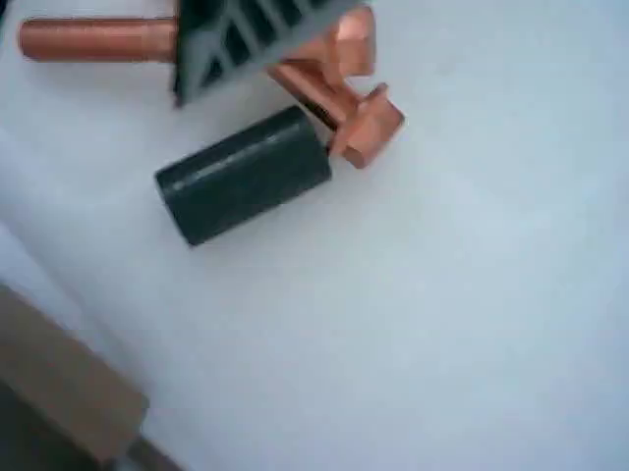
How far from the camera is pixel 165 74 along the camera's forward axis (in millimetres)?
248

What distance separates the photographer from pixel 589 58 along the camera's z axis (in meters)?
0.269

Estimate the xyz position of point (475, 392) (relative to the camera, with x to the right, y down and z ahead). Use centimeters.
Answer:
(9.0, 8.9, 24.4)

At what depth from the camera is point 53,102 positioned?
242 mm

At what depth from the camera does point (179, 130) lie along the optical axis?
9.67 inches

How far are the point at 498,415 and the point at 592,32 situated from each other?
233mm

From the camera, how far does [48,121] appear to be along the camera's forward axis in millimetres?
240

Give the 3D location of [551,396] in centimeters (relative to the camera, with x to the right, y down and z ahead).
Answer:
(13.4, 9.3, 24.7)

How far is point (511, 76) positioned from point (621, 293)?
5.56 inches

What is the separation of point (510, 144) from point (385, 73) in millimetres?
84

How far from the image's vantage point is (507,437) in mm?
242

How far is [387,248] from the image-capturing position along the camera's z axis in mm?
248

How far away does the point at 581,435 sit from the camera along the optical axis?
9.67 inches

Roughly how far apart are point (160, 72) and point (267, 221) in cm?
10.2

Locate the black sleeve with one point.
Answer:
[244, 177]
